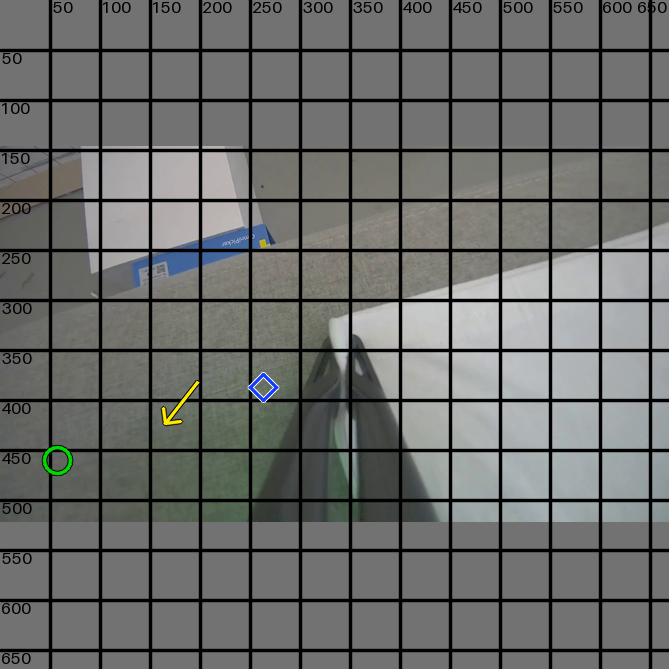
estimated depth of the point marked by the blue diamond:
0.098 meters
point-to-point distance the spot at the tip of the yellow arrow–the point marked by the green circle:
0.058 meters
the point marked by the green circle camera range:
0.105 meters
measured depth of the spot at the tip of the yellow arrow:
0.100 meters
